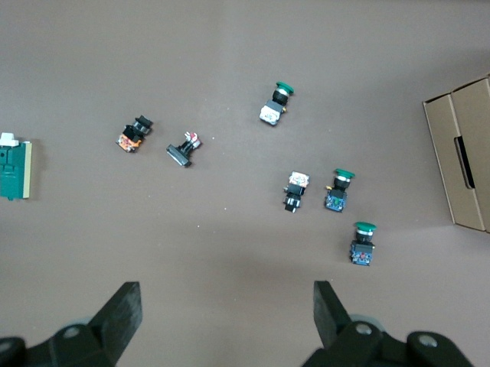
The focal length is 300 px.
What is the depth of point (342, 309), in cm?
12.2
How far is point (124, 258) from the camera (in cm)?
63.2
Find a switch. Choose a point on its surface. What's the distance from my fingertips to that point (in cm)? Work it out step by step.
Where the fingertips would meet: at (227, 292), depth ≈ 16.4 cm
Switch: at (15, 170), depth ≈ 61.1 cm
Ahead = object depth − fingertip depth = 61.1 − 16.4 = 44.7 cm
Right of the fingertips ≈ -47.1 cm
Down from the fingertips ≈ -9.0 cm
Total distance = √(ahead² + right² + down²) = √(44.7² + (-47.1)² + (-9.0)²) = 65.6 cm
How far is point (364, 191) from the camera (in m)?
0.575
